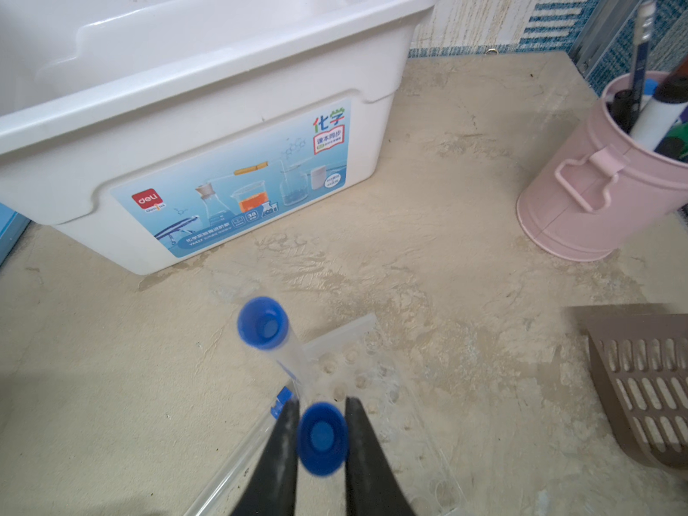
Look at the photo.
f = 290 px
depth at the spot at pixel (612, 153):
21.3 centimetres.
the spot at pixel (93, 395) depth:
22.8 centimetres.
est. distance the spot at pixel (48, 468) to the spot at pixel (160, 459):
8.6 centimetres.
